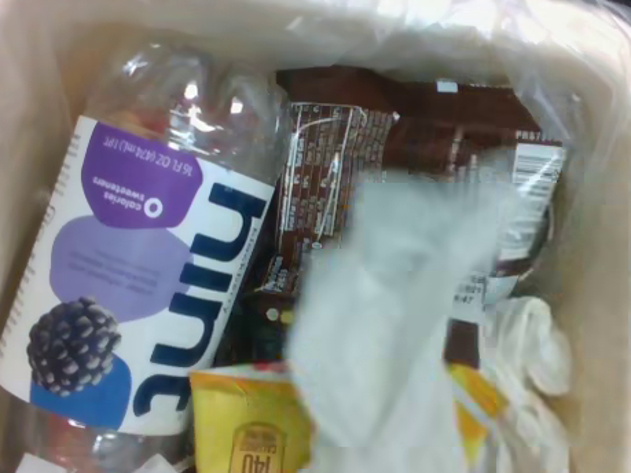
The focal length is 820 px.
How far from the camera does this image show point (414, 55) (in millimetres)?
265

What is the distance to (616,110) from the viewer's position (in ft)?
0.85

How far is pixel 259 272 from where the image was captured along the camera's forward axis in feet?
1.00

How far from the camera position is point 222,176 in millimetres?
265

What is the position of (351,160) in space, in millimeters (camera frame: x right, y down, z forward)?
(13, -28, 302)

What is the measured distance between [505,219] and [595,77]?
2.16 inches

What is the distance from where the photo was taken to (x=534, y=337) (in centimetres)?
28.0

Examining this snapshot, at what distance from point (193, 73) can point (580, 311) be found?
0.15 m

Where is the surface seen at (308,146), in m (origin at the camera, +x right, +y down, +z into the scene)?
(-0.003, -0.033, 0.303)

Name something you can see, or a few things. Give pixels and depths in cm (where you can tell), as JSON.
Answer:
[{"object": "tissue", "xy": [382, 374]}, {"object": "clear bottle", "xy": [143, 277]}, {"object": "yellow packet", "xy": [245, 447], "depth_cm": 27.2}]

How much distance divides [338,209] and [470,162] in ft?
0.17

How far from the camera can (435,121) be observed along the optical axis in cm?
29.2

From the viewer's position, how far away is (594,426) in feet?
0.87

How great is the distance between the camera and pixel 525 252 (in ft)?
0.95

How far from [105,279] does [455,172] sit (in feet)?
0.41
